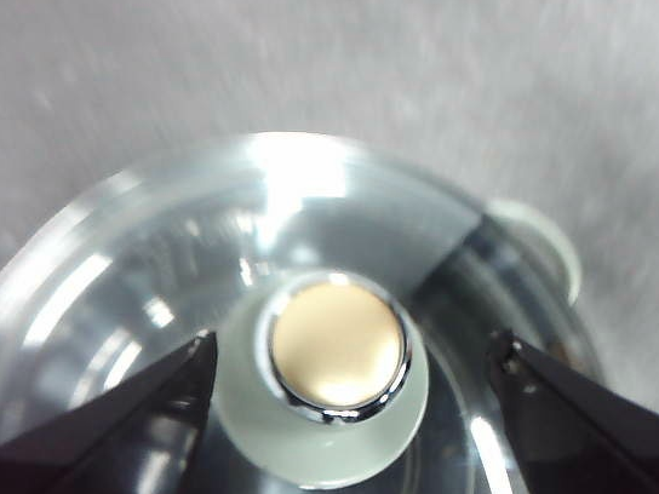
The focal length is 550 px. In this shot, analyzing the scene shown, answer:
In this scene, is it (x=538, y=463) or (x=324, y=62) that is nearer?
(x=538, y=463)

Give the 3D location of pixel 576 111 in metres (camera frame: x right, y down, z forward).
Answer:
(0.231, -0.127, 0.505)

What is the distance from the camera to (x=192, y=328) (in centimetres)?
26.9

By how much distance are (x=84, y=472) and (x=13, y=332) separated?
5.88 inches

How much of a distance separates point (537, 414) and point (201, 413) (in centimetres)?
7.1

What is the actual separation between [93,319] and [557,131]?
419mm

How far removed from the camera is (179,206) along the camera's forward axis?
0.787 feet

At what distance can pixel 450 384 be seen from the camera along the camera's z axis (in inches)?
12.52

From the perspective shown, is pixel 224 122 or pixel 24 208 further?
pixel 224 122

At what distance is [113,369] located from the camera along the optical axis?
0.809ft

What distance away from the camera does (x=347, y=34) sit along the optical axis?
515 mm

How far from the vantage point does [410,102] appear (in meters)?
0.483

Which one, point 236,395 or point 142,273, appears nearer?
point 236,395

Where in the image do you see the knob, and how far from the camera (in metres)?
(336, 351), 0.159 metres

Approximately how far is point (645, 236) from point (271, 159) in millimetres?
342

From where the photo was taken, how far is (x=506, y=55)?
53.1 centimetres

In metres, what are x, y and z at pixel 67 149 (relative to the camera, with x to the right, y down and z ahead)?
(-0.189, -0.071, 0.407)

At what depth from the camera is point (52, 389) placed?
221 mm
